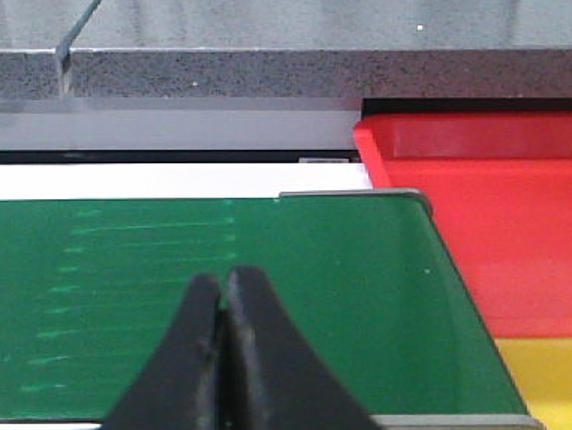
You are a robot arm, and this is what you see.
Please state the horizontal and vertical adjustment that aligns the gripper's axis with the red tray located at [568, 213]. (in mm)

To center the red tray located at [568, 213] on the tool axis, the gripper moves 228 mm to the right and 152 mm down.

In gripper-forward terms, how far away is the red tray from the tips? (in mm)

334 mm forward.

